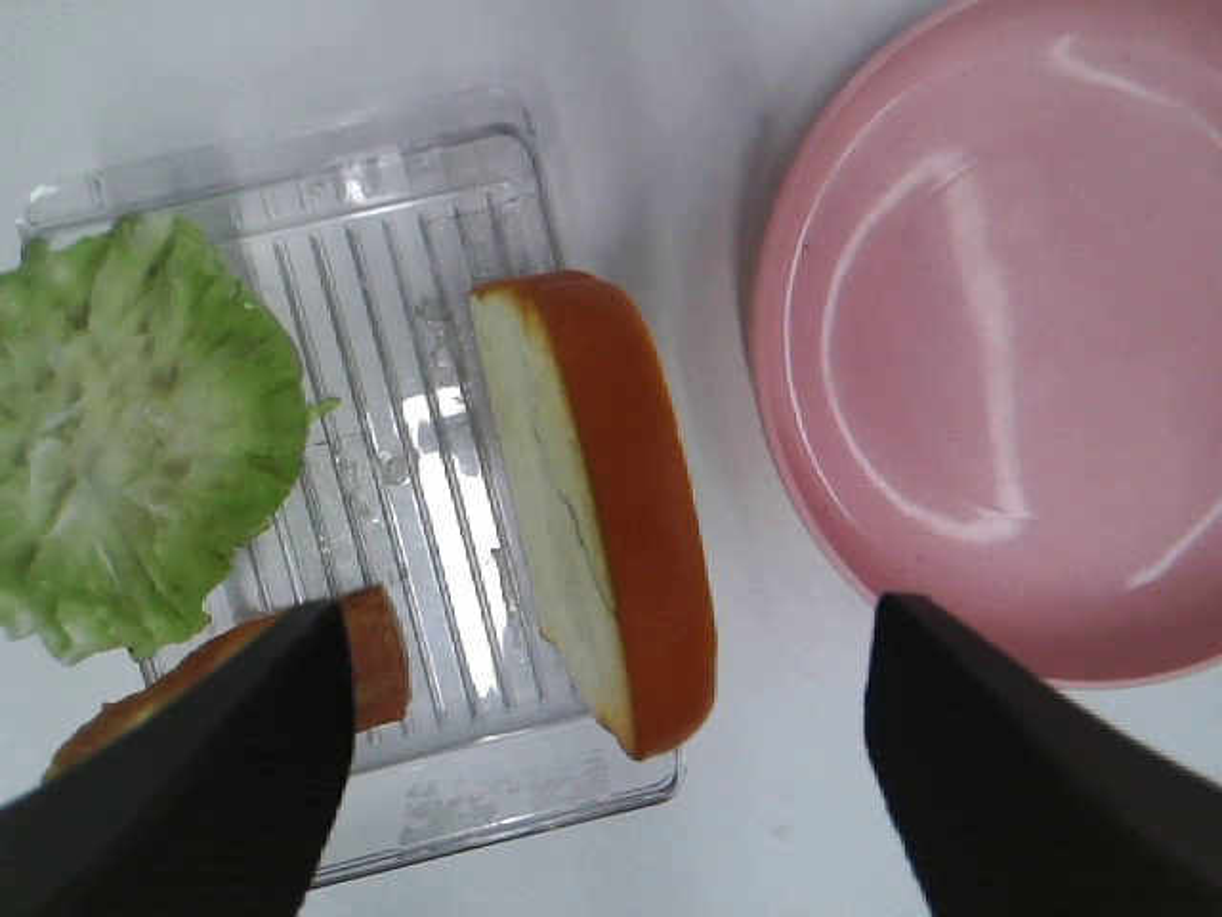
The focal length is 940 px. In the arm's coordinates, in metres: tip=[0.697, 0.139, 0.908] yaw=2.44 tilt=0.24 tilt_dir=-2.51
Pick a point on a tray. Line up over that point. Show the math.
Tray: at (363, 224)
Where the gripper would land: (585, 560)
Error right in the picture ≈ -0.062 m
Error up in the picture ≈ 0.067 m
Picture right, in the arm's axes = (cos(yaw), sin(yaw)) = (cos(2.44), sin(2.44)) = (-0.764, 0.645)
Picture up, in the arm's axes = (-sin(yaw), cos(yaw)) = (-0.645, -0.764)
Move = error right × picture right + error up × picture up = -0.062 × (-0.764, 0.645) + 0.067 × (-0.645, -0.764) = (0.004, -0.091) m
New position = tip + move = (0.697, 0.139) + (0.004, -0.091) = (0.701, 0.048) m
Length of the move = √(0.004² + (-0.091)²) = 0.091 m
Lined up before the move (within 0.02 m)? 0.091 ≥ 0.02, so no
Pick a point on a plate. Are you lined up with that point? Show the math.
Plate: at (986, 310)
Where the gripper would land: (585, 560)
Error right in the picture ≈ 0.134 m
Error up in the picture ≈ 0.045 m
Picture right, in the arm's axes = (cos(yaw), sin(yaw)) = (cos(2.44), sin(2.44)) = (-0.764, 0.645)
Picture up, in the arm's axes = (-sin(yaw), cos(yaw)) = (-0.645, -0.764)
Move = error right × picture right + error up × picture up = 0.134 × (-0.764, 0.645) + 0.045 × (-0.645, -0.764) = (-0.131, 0.052) m
New position = tip + move = (0.697, 0.139) + (-0.131, 0.052) = (0.566, 0.191) m
Length of the move = √((-0.131)² + 0.052²) = 0.141 m
Lined up (within 0.02 m)? 0.141 ≥ 0.02, so no
